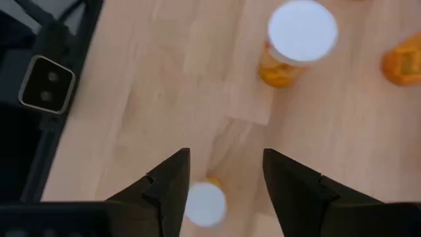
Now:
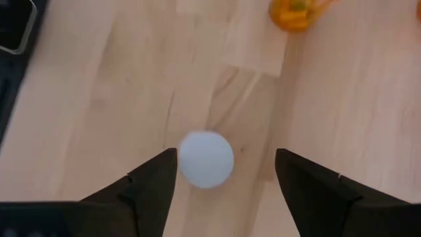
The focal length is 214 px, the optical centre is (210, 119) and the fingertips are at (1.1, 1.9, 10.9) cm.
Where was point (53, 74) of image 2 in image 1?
[86, 125]
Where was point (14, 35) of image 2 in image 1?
[59, 101]
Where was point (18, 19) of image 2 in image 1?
[62, 88]
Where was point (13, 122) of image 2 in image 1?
[55, 163]
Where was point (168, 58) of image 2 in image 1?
[176, 111]
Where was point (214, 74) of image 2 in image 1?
[213, 124]
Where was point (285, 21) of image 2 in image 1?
[271, 79]
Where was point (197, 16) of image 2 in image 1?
[199, 75]
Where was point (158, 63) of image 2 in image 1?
[168, 116]
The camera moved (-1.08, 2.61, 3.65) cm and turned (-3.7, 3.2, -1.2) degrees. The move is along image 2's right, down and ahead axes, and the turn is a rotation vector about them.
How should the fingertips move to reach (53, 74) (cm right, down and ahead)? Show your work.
In image 1: (86, 125)
Lens distortion: small
With the camera's turn undone = (86, 125) rotated by (3.7, -3.2, 1.2) degrees = (69, 108)
Shift in y = 108 − 74 = 34 px
Pixels from centre = 108 − 119 = -11 px
Depth = (focal length × move down − pixels from centre × move ahead) / shift = (214 × 2.61 − (-11) × 3.65) / 34 = (558.54 − (-40.15)) / 34 = 598.69 / 34 = 17.6 cm
Right of the camera ≈ -13.1 cm
Down from the camera ≈ -3.8 cm
Offset = (right, down, depth) − fingertips = (-13.1, -3.8, 17.6) − (1.1, 1.9, 10.9) = (-14.2, -5.7, 6.7) cm
Between the fingers? no
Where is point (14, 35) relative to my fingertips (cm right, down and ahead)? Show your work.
In image 1: (59, 101)
Lens distortion: small
With the camera's turn undone = (59, 101) rotated by (3.7, -3.2, 1.2) degrees = (40, 82)
Shift in y = 82 − 35 = 47 px
Pixels from centre = 82 − 119 = -37 px
Depth = (focal length × move down − pixels from centre × move ahead) / shift = (214 × 2.61 − (-37) × 3.65) / 47 = (558.54 − (-135.05)) / 47 = 693.59 / 47 = 14.8 cm
Right of the camera ≈ -13.7 cm
Down from the camera ≈ -5.9 cm
Offset = (right, down, depth) − fingertips = (-13.7, -5.9, 14.8) − (1.1, 1.9, 10.9) = (-14.8, -7.8, 3.9) cm
Between the fingers? no
